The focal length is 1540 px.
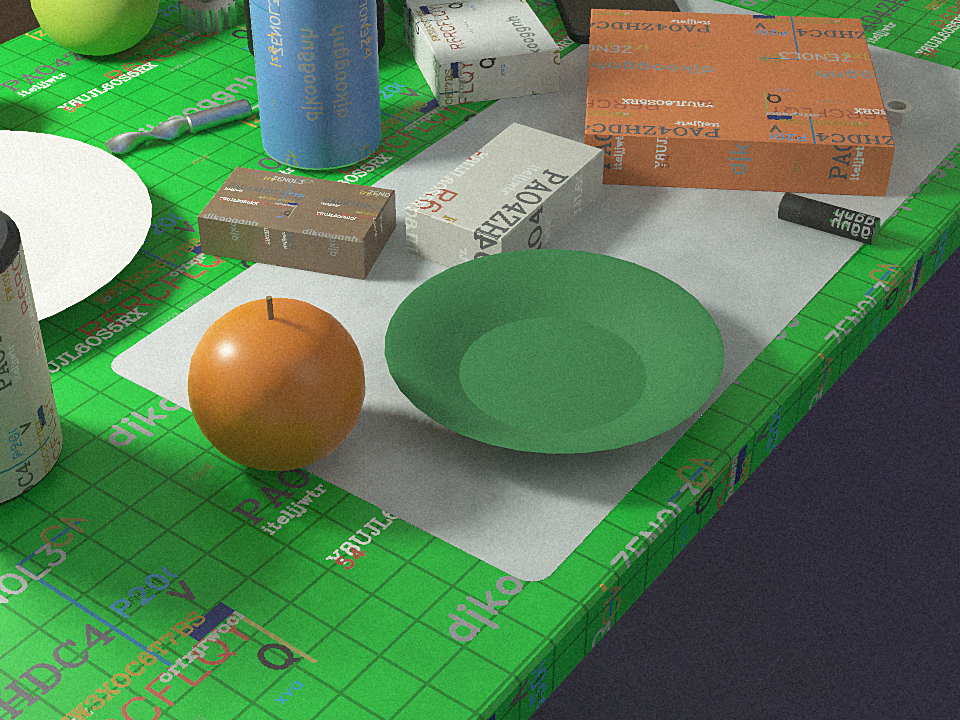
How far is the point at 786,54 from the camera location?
88.5cm

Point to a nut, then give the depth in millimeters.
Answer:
(898, 111), 879 millimeters

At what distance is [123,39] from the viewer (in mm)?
925

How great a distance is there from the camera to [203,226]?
76.3 centimetres

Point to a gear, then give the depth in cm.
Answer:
(208, 15), 96.6 cm

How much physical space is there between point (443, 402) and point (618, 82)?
10.87 inches

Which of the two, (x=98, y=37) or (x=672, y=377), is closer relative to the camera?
(x=672, y=377)

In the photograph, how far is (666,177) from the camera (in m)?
0.82

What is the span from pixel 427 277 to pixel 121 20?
0.29 metres

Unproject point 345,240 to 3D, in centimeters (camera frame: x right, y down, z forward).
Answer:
(-6.5, -5.8, 74.5)

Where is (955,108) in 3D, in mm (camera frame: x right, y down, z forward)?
(277, -147, 900)

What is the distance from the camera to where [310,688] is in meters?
0.55

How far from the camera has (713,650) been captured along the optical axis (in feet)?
5.13

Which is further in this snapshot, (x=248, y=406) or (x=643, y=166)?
(x=643, y=166)

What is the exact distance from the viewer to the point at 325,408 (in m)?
0.61

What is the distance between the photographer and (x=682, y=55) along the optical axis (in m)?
0.88

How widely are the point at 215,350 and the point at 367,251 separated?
0.16 m

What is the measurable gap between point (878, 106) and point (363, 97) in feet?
0.91

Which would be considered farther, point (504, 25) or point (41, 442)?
point (504, 25)
